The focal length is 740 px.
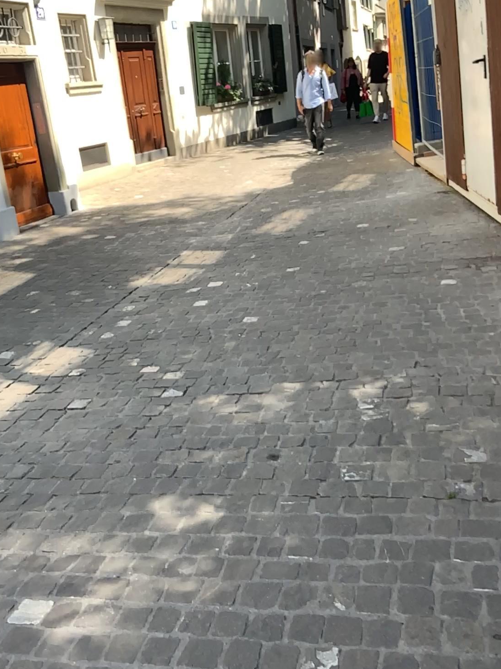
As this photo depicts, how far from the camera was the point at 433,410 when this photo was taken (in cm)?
292

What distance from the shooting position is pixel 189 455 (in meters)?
2.88

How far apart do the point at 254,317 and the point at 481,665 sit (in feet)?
9.39

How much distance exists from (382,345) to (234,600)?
6.23 feet

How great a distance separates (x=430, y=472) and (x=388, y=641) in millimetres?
790

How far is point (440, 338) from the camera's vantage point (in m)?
3.64

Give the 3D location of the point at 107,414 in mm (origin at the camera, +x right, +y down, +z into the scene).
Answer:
(-658, 365, 3381)

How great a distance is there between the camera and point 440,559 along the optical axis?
6.80ft

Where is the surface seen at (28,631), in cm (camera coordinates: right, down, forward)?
(-61, 81, 204)

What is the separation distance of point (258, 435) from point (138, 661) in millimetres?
1208

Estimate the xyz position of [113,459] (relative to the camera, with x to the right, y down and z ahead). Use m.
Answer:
(-0.54, 0.50, 2.95)

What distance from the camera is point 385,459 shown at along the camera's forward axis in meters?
2.63

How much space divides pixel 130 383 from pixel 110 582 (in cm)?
161

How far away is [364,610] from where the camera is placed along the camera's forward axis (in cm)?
192

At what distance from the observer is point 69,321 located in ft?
16.0

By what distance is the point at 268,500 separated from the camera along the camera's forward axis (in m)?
2.49

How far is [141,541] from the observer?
237 cm

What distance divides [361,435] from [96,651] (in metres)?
1.29
